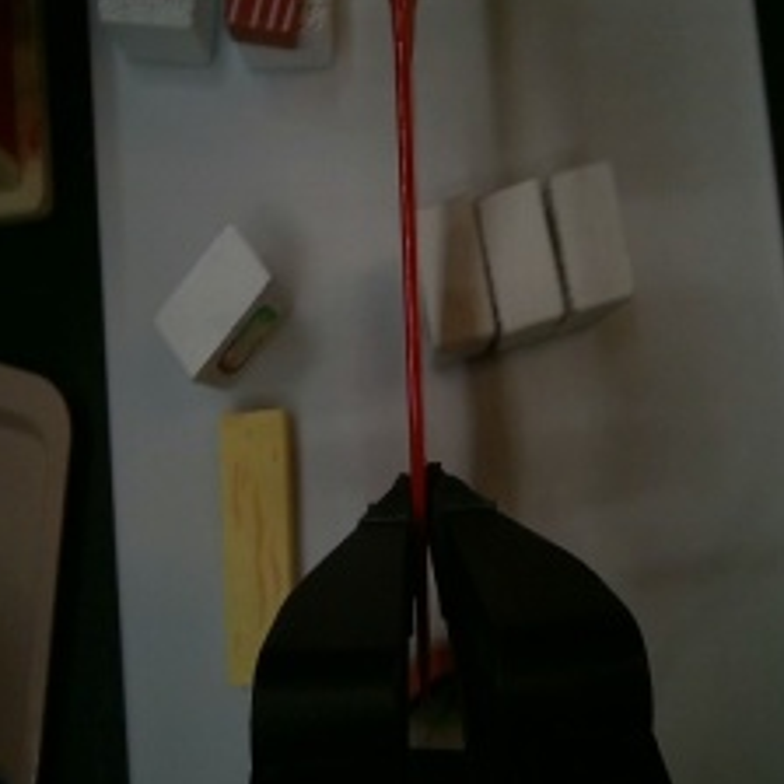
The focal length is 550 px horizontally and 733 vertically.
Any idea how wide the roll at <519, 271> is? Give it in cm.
2.2 centimetres
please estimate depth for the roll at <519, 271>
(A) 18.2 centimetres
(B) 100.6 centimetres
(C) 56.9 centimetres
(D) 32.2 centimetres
(A)
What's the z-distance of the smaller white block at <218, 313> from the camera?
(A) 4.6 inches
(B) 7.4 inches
(B)
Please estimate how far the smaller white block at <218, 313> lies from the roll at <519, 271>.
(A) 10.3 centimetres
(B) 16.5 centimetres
(A)
